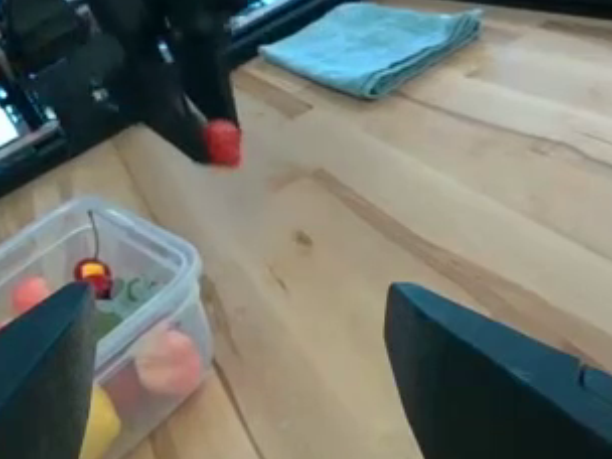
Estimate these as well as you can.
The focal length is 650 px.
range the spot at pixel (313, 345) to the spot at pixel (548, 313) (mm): 106
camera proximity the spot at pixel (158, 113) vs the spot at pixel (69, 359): spot at pixel (69, 359)
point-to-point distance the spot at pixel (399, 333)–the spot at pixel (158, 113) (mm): 335
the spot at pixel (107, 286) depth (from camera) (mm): 363
